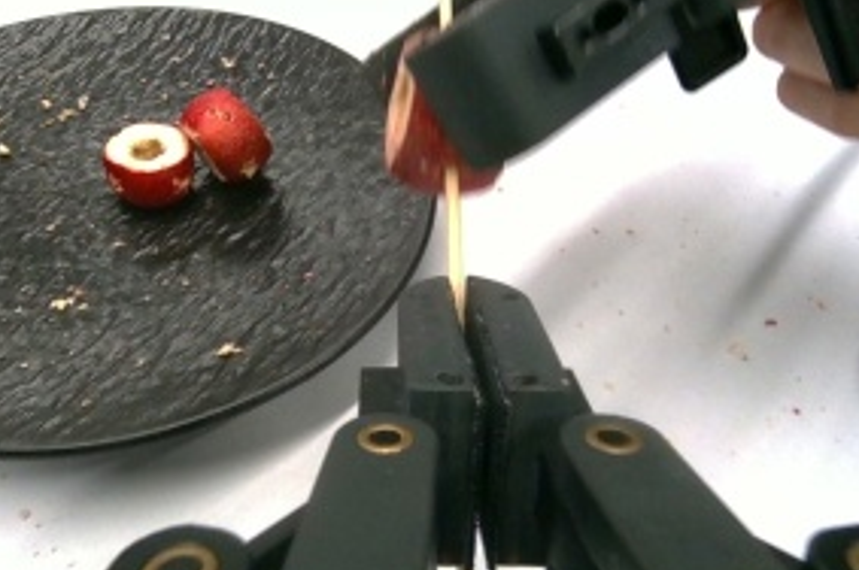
I need to know whether the red cored fruit at <150, 162> is narrow enough for fingers that open to 1 cm. Is it? Yes or no?
No
Identify the direction, left or right, in which the red cored fruit at <150, 162> must move to be horizontally centred in the picture.
right
